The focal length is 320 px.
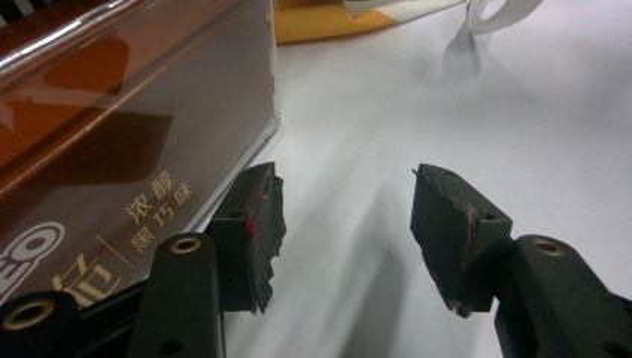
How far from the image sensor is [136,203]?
3.55 inches

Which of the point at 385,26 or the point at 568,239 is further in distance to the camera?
the point at 385,26

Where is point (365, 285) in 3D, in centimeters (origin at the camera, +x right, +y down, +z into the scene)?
(1.7, 3.7, 11.3)

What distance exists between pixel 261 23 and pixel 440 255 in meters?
0.094

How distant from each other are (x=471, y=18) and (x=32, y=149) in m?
0.215

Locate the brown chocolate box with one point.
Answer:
(112, 140)

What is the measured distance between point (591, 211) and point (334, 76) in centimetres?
13.2

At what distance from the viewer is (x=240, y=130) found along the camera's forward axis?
12.5 centimetres

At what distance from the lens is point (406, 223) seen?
0.128 metres

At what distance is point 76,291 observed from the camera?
0.273ft

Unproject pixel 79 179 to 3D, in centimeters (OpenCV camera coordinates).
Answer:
(-5.2, 0.0, 7.1)

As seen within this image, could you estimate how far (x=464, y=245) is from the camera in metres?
0.071

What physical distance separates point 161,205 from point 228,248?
0.043m

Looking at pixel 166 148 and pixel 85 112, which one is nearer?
pixel 85 112

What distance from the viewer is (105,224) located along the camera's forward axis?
0.272 feet

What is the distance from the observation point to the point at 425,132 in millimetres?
156

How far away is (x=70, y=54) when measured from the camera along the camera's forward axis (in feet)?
0.197

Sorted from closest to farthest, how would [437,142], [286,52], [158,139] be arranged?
[158,139], [437,142], [286,52]
